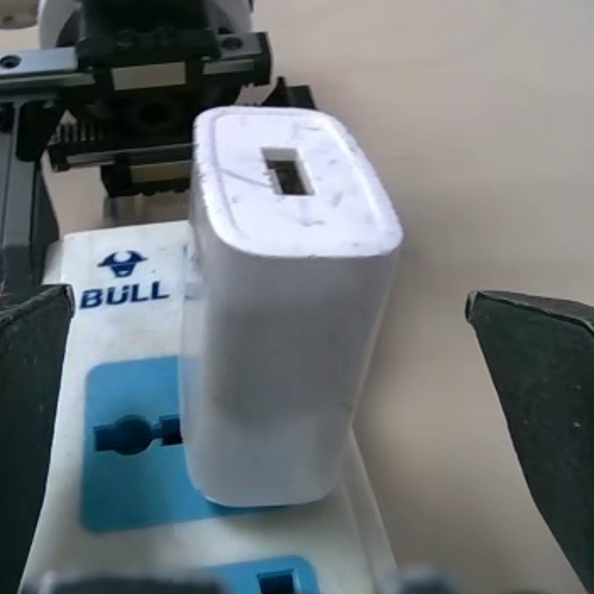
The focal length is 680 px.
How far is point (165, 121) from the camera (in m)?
0.192
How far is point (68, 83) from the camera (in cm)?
17.4
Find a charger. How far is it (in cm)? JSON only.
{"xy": [285, 278], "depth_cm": 7.7}
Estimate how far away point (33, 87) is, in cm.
17.4
